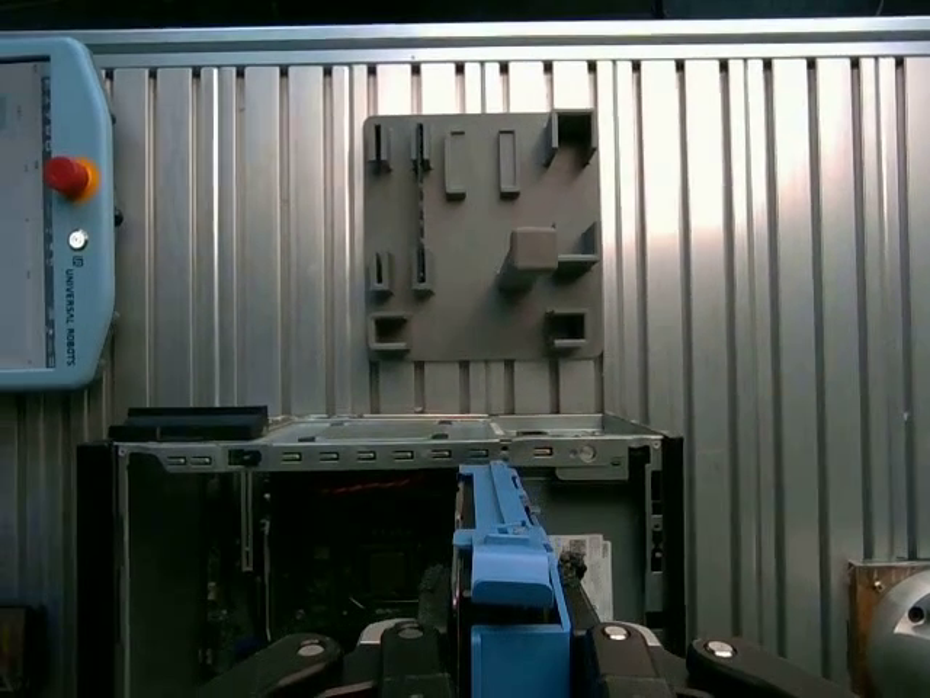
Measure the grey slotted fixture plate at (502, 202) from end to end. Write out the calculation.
True size ≈ 21.3 cm
Opposite edges: (480, 116), (486, 358)
Size in the image = √((486 - 480)² + (358 - 116)²) = 242 px
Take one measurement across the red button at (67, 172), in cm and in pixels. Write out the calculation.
True size ≈ 2.9 cm
Opposite edges: (58, 191), (75, 158)
Size in the image = √((75 - 58)² + (191 - 158)²) = 37 px
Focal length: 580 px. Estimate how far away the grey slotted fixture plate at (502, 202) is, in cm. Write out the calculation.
Depth = focal length · true size / size in the image = 580 · 21.3 / 242 = 51.0 cm
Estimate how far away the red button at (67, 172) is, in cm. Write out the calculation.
Depth = focal length · true size / size in the image = 580 · 2.9 / 37 = 45.5 cm
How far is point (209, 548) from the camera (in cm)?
48.8
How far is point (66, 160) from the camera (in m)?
0.45
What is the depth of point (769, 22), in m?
0.52
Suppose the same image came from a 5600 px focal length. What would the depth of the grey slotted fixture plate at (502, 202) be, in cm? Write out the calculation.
Depth = focal length · true size / size in the image = 5600 · 21.3 / 242 = 492.9 cm
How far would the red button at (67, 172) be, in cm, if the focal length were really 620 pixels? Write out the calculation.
Depth = focal length · true size / size in the image = 620 · 2.9 / 37 = 48.6 cm
